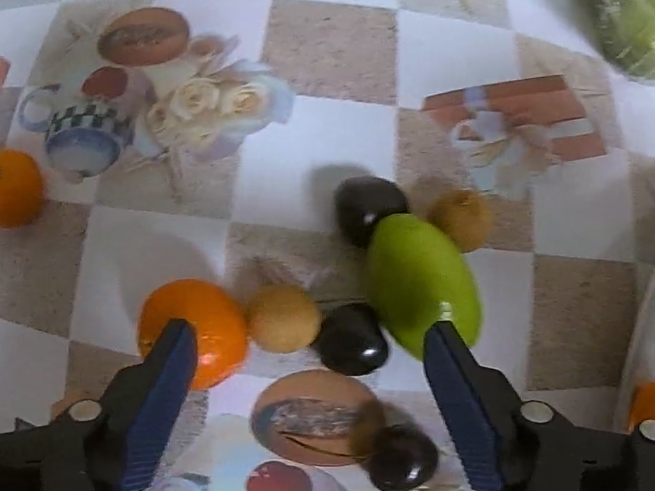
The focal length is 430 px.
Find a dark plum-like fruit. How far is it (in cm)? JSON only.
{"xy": [362, 201], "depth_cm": 15.9}
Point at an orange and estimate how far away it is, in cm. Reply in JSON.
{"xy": [199, 302], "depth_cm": 13.9}
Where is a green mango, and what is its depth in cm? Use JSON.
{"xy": [421, 283], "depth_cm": 13.6}
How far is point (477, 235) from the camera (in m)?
0.158
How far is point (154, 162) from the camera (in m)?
0.186
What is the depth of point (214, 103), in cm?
19.2
